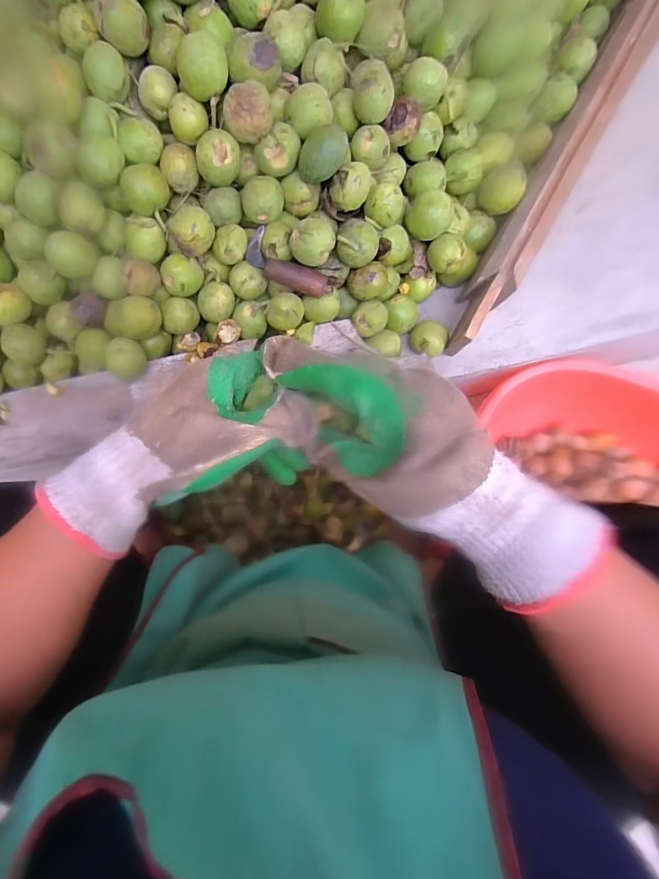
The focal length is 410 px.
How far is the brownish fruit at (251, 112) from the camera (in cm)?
41.2
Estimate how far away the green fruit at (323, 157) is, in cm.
42.4
